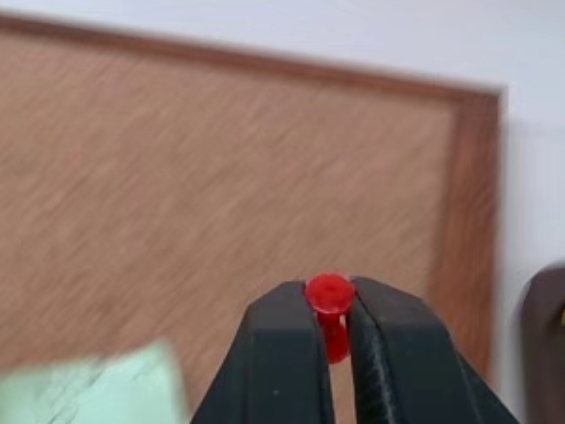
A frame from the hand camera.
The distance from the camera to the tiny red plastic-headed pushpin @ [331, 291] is 9.7 cm.
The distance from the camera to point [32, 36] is 33.3 cm.
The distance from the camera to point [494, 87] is 34.6 cm.
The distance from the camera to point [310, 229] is 22.9 cm.
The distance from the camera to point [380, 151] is 27.1 cm.
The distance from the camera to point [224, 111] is 28.7 cm.
